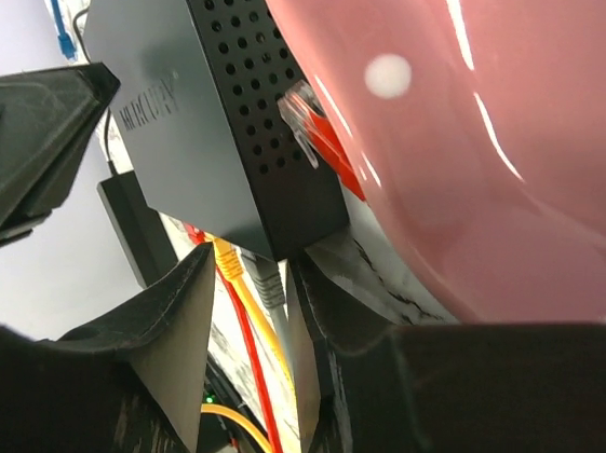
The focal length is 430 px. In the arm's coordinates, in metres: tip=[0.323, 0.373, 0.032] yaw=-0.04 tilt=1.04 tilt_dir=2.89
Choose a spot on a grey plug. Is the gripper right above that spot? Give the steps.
Grey plug: at (266, 286)
Where the gripper would land: (250, 253)
Gap right in the picture ≈ 0.007 m
Gap up in the picture ≈ -0.012 m
Picture right, in the arm's axes = (cos(yaw), sin(yaw)) = (cos(-0.04), sin(-0.04)) = (0.999, -0.040)
Picture up, in the arm's axes = (-sin(yaw), cos(yaw)) = (0.040, 0.999)
Move = gap right × picture right + gap up × picture up = 0.007 × (0.999, -0.040) + (-0.012) × (0.040, 0.999) = (0.007, -0.012) m
Target = tip + move = (0.323, 0.373) + (0.007, -0.012) = (0.330, 0.361) m
Distance to move = √(0.007² + (-0.012)²) = 0.014 m
Lined up (within 0.02 m)? 0.014 < 0.02, so yes
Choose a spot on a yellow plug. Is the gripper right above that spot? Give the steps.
Yellow plug: at (229, 258)
Where the gripper would land: (250, 253)
Gap right in the picture ≈ -0.028 m
Gap up in the picture ≈ -0.031 m
Picture right, in the arm's axes = (cos(yaw), sin(yaw)) = (cos(-0.04), sin(-0.04)) = (0.999, -0.040)
Picture up, in the arm's axes = (-sin(yaw), cos(yaw)) = (0.040, 0.999)
Move = gap right × picture right + gap up × picture up = -0.028 × (0.999, -0.040) + (-0.031) × (0.040, 0.999) = (-0.029, -0.030) m
Target = tip + move = (0.323, 0.373) + (-0.029, -0.030) = (0.294, 0.343) m
Distance to move = √((-0.029)² + (-0.030)²) = 0.042 m
Lined up (within 0.02 m)? 0.042 ≥ 0.02, so no
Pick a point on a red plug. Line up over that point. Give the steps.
Red plug: at (327, 141)
Where the gripper would land: (250, 253)
Gap right in the picture ≈ 0.030 m
Gap up in the picture ≈ 0.060 m
Picture right, in the arm's axes = (cos(yaw), sin(yaw)) = (cos(-0.04), sin(-0.04)) = (0.999, -0.040)
Picture up, in the arm's axes = (-sin(yaw), cos(yaw)) = (0.040, 0.999)
Move = gap right × picture right + gap up × picture up = 0.030 × (0.999, -0.040) + 0.060 × (0.040, 0.999) = (0.032, 0.059) m
Target = tip + move = (0.323, 0.373) + (0.032, 0.059) = (0.355, 0.432) m
Distance to move = √(0.032² + 0.059²) = 0.067 m
Lined up already (within 0.02 m)? 0.067 ≥ 0.02, so no
